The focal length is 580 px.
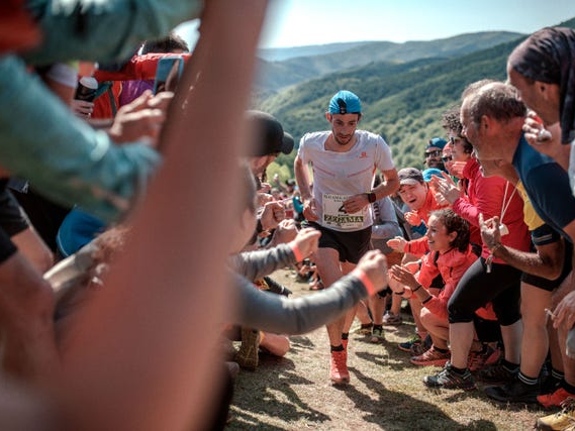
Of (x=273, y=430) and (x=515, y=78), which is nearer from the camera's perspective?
(x=515, y=78)

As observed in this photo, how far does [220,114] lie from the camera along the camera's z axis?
49.8 inches

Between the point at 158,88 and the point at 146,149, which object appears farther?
the point at 158,88

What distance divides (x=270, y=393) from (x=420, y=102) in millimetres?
56324

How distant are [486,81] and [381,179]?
4067 millimetres

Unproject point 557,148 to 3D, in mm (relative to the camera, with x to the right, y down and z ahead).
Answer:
(1119, -277, 2418)

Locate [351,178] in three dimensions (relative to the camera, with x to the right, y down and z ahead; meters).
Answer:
(0.56, -0.33, 5.10)

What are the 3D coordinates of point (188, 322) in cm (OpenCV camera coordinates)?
(-22, 24, 129)

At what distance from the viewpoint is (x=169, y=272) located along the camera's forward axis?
4.08ft

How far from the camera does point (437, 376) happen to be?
4.37 metres

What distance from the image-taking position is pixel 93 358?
1.29 m

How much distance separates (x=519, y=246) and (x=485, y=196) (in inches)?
16.6

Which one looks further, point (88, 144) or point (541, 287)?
point (541, 287)

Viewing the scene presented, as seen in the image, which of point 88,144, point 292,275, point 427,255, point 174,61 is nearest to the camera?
point 88,144

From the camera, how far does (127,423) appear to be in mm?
1329

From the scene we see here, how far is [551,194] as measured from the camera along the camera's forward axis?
253 centimetres

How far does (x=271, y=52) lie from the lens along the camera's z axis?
4.38ft

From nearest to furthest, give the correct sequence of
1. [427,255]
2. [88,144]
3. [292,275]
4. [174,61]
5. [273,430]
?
[88,144] → [174,61] → [273,430] → [427,255] → [292,275]

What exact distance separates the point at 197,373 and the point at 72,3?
89cm

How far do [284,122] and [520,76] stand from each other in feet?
211

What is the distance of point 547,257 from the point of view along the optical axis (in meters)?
3.28

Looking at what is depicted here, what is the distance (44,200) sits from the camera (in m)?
3.63

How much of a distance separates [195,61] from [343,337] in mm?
3789
